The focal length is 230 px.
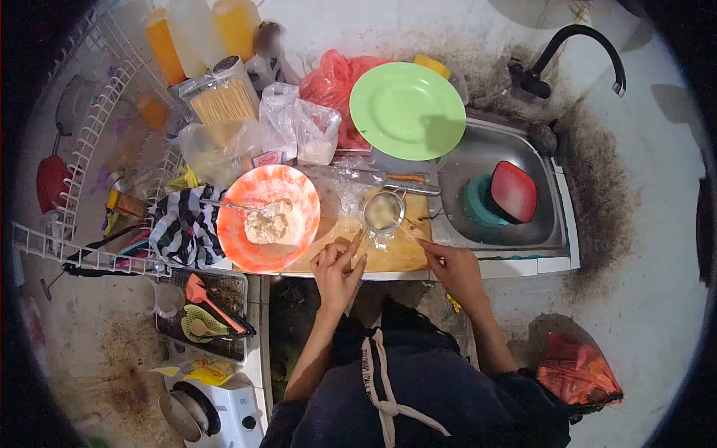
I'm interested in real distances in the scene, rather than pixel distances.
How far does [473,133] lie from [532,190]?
26.3cm

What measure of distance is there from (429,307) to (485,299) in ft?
3.328

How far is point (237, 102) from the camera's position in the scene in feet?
1.114

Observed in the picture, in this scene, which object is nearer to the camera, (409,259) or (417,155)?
(417,155)

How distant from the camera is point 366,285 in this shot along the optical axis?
1322mm

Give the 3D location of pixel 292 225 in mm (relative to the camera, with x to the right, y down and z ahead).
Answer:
(-135, -9, 423)

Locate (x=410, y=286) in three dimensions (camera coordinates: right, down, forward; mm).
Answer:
(274, 329, 1297)

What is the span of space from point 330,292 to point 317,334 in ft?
0.259

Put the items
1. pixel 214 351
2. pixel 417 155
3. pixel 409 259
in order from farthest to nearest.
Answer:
pixel 214 351
pixel 409 259
pixel 417 155

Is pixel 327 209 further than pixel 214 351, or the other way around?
pixel 214 351

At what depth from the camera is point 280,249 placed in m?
0.398

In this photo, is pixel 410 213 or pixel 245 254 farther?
pixel 410 213

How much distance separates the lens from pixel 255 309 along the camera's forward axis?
0.635m

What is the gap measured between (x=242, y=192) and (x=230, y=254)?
11.7 cm

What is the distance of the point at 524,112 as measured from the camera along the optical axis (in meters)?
0.505

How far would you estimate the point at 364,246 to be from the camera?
42.2 cm

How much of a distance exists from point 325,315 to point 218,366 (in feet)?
1.531

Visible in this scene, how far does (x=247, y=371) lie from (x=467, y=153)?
1004mm

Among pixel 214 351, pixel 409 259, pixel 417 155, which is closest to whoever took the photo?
pixel 417 155

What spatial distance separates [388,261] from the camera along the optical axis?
1.385 feet

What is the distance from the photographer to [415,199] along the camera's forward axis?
1.458 ft

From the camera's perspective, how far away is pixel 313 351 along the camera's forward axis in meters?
0.346

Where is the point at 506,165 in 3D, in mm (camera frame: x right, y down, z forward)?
(384, -174, 514)
